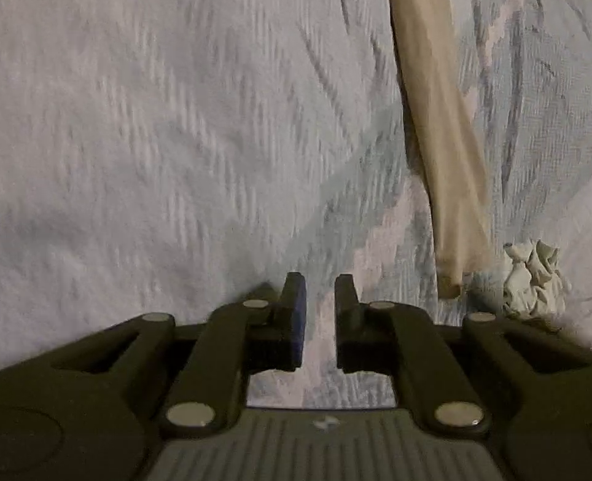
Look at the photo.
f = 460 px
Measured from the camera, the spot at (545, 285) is 21.9 inches away.
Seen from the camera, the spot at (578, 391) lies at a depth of 2.4 inches.
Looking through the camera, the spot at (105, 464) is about 2.0 inches away.
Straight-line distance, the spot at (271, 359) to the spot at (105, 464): 2.1 inches.
